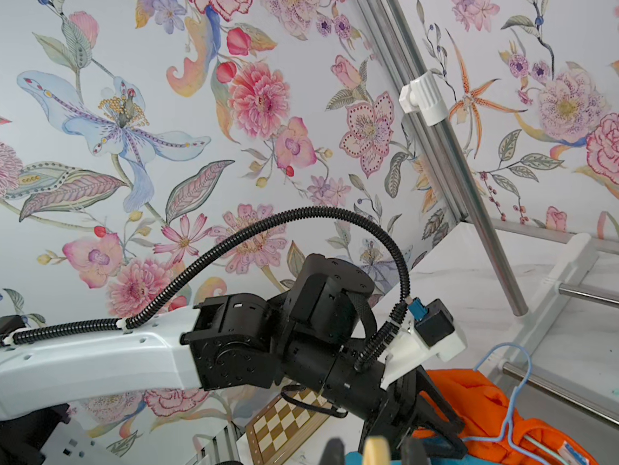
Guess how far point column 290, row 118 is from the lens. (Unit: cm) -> 78.2cm
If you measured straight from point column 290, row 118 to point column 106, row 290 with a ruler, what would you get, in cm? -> 46.0cm
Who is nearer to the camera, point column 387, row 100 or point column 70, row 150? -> point column 70, row 150
